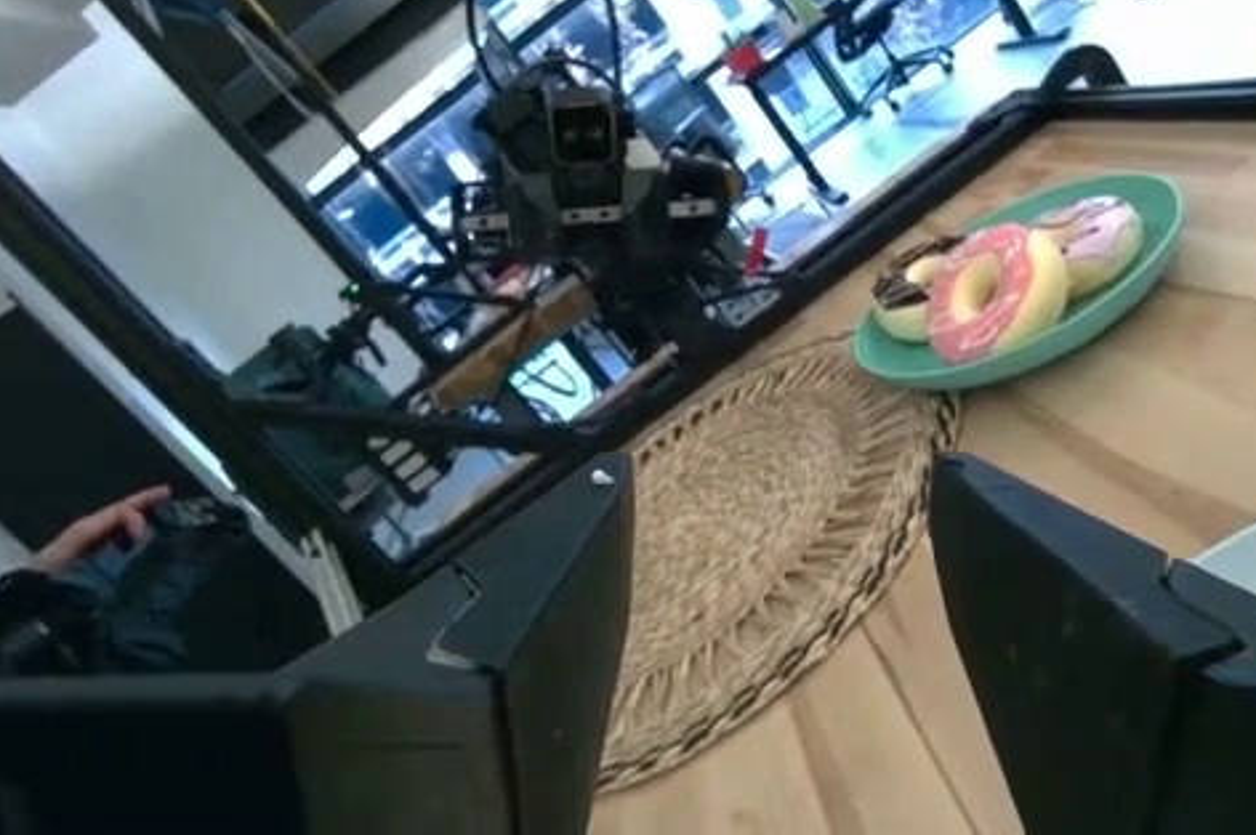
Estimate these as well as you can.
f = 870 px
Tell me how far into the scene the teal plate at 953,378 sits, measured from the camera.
45.7 centimetres
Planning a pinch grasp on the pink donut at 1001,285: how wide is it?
7.6 centimetres
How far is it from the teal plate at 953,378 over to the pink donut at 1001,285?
5.7 centimetres
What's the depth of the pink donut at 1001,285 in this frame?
46.2 centimetres
